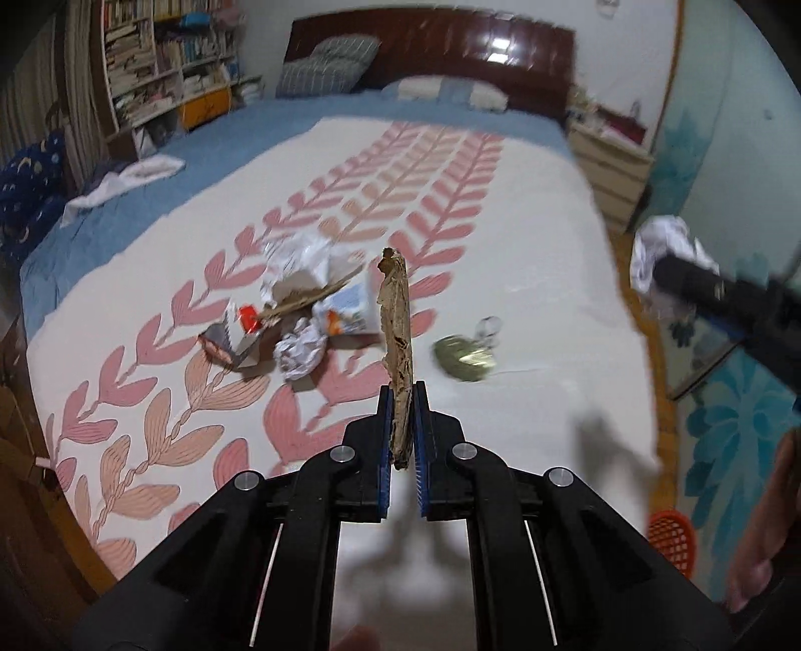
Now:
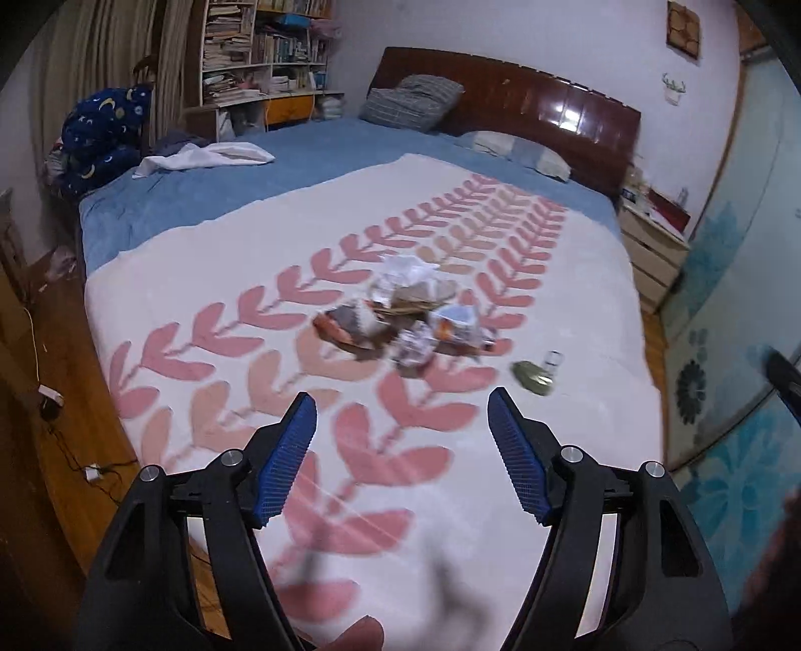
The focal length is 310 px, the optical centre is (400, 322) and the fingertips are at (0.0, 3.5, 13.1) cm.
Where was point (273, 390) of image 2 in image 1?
[165, 436]
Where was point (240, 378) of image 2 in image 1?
[138, 428]
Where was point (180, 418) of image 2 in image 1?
[94, 484]
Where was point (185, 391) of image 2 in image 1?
[96, 454]
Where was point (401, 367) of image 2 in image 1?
[289, 381]
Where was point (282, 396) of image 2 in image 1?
[173, 441]
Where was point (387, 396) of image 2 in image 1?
[273, 423]
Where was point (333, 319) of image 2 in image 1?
[208, 341]
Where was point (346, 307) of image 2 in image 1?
[219, 324]
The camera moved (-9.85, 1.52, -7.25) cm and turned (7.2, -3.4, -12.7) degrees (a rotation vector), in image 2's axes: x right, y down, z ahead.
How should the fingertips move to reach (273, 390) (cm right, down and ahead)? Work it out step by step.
In image 1: (165, 436)
Lens distortion: too large to triangulate
Depth by eye ≈ 28.0 cm
Right of the camera ≈ -12.5 cm
Down from the camera ≈ 6.7 cm
From the fingertips = (right, down, depth) - fingertips = (-12.5, 6.7, 28.0) - (0.0, 3.5, 13.1) = (-12.5, 3.2, 14.9) cm
Would closing now pinch that exact spot? no
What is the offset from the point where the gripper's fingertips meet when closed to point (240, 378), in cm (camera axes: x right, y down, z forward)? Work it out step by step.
In image 1: (138, 428)
Lens distortion: too large to triangulate
Depth by eye ≈ 28.1 cm
Right of the camera ≈ -16.4 cm
Down from the camera ≈ 5.7 cm
From the fingertips = (right, down, depth) - fingertips = (-16.4, 5.7, 28.1) - (0.0, 3.5, 13.1) = (-16.4, 2.2, 15.0) cm
Would closing now pinch that exact spot? no
